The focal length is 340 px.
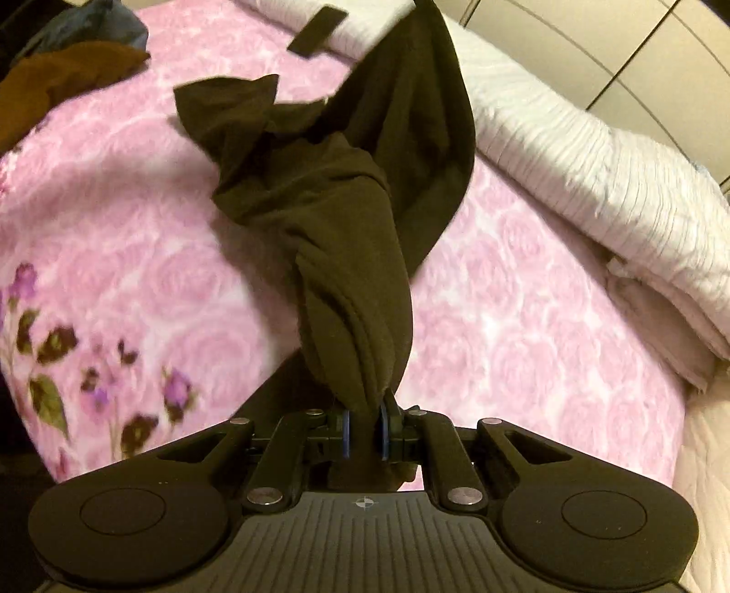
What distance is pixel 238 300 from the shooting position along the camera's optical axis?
0.346m

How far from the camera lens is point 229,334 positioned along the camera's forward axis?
1.080 feet

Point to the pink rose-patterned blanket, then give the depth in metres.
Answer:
[525,319], 0.451 metres

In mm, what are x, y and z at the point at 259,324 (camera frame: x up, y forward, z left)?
(-7, 343, 101)

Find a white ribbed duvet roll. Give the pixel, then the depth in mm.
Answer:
(593, 174), 474 mm

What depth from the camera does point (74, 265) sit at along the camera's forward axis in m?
0.296

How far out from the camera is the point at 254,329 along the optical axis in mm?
339

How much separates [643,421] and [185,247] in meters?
0.779

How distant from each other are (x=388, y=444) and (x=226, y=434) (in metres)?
0.046

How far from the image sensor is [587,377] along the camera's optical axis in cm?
44.5

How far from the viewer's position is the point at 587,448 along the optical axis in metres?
0.401

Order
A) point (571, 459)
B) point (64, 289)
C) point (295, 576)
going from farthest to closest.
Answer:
point (64, 289) → point (571, 459) → point (295, 576)

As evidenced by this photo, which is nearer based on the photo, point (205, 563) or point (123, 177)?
point (205, 563)

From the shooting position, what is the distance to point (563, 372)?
434 mm

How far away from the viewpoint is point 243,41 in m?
0.585

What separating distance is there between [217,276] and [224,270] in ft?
0.033

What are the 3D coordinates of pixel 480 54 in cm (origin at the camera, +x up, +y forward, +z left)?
(67.5, 64.0, -31.5)

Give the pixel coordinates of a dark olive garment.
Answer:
(338, 205)

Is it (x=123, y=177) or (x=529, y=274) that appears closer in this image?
(x=123, y=177)

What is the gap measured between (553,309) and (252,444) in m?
0.516
